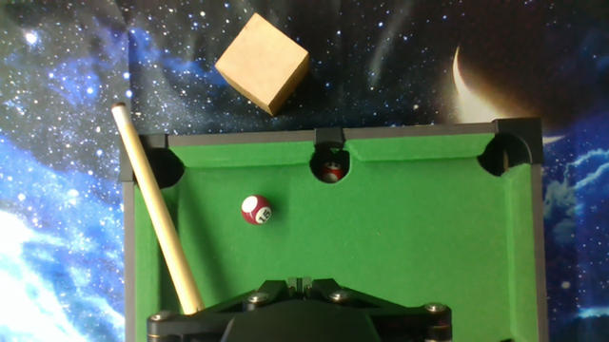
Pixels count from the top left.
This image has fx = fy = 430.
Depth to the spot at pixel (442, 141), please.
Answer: 0.35 m
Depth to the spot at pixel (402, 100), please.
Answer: 0.42 m
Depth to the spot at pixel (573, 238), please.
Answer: 0.42 m
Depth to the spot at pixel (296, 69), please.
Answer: 0.37 m
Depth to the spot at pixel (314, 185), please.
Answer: 0.36 m
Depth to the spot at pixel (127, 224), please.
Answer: 0.35 m
